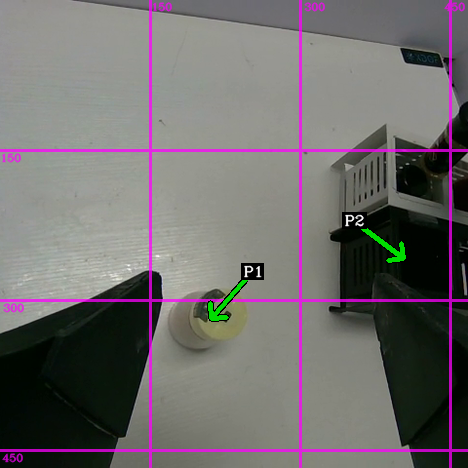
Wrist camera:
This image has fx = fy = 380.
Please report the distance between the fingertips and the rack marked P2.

337 mm

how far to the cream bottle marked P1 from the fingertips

208 mm

